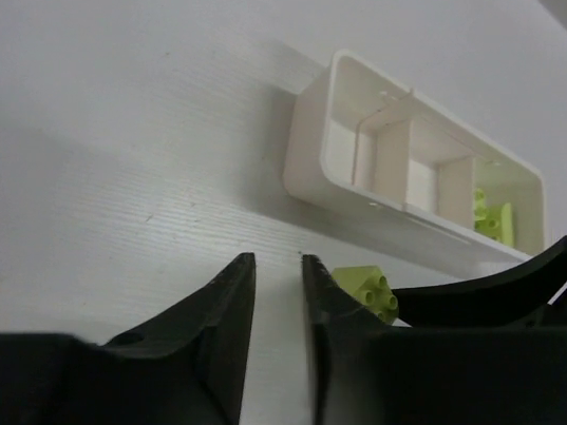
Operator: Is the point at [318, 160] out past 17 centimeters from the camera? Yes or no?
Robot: yes
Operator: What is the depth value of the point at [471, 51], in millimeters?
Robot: 484 millimeters
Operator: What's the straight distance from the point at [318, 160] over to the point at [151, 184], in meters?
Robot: 0.101 meters
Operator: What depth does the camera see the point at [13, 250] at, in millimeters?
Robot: 209 millimeters
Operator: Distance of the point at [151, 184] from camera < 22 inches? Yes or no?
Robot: yes
